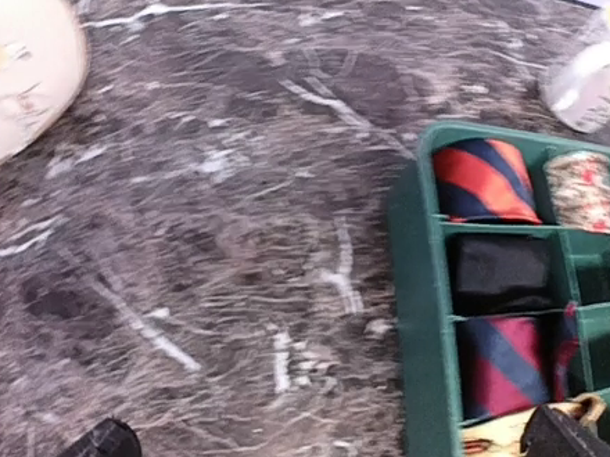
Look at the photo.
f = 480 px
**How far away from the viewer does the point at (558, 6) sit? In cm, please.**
53.0

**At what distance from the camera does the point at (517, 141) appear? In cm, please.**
30.6

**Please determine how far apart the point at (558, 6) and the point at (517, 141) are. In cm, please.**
37.9

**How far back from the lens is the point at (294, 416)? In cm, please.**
28.5

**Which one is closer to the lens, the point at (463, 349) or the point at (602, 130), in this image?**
point at (463, 349)

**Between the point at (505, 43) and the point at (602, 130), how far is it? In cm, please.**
15.0

